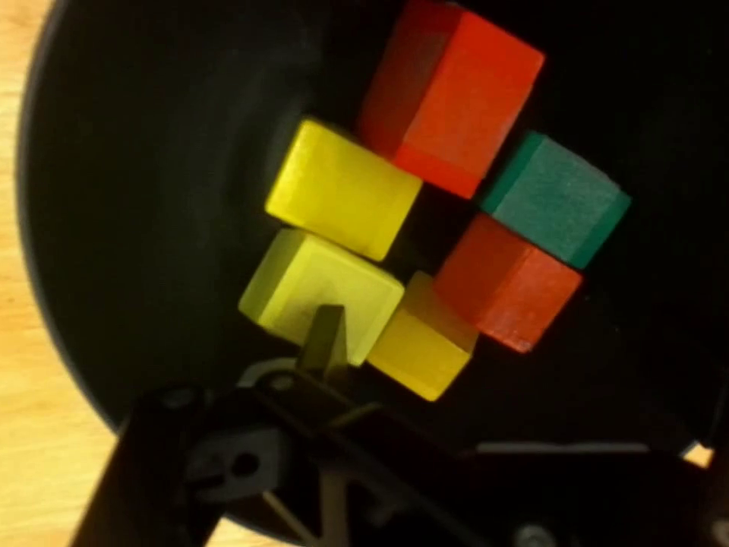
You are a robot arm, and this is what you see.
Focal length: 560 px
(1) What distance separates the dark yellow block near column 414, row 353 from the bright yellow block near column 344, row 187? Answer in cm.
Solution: 5.3 cm
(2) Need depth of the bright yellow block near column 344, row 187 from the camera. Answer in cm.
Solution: 15.2 cm
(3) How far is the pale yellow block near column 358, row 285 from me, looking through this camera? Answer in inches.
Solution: 6.0 in
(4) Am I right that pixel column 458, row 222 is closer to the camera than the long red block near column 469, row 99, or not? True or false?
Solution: false
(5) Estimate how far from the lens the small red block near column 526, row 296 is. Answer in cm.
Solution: 15.0 cm
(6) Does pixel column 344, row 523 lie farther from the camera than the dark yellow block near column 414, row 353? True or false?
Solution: false
